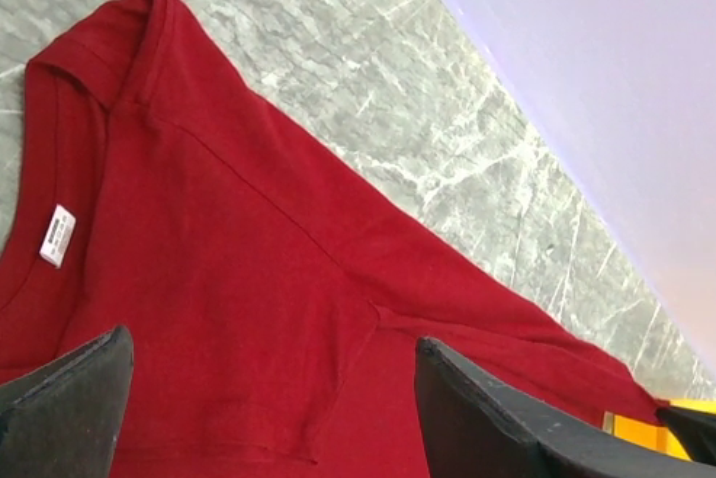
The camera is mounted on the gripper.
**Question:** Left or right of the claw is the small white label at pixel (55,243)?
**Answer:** That's left.

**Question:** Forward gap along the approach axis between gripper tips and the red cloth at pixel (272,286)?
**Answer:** That'd be 14.5 cm.

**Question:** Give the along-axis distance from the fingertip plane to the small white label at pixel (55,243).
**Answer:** The small white label at pixel (55,243) is 10.8 cm ahead.

